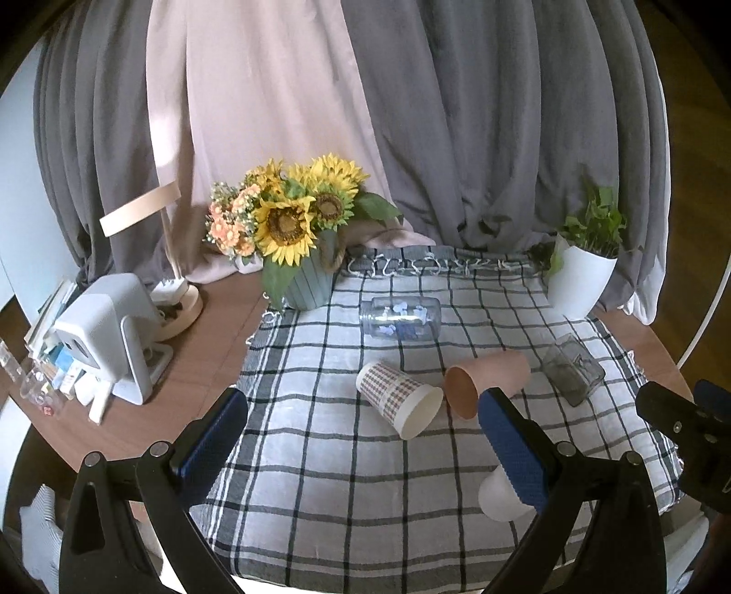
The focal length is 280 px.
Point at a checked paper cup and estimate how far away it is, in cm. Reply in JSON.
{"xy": [398, 399], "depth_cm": 29.2}
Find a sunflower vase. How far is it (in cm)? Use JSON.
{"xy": [304, 283], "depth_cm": 49.1}
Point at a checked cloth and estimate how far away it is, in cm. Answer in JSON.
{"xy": [320, 480], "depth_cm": 27.0}
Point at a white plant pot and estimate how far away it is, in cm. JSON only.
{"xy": [578, 283], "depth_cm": 42.5}
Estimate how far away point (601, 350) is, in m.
0.388
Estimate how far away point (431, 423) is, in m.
0.324
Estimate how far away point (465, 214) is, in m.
0.573
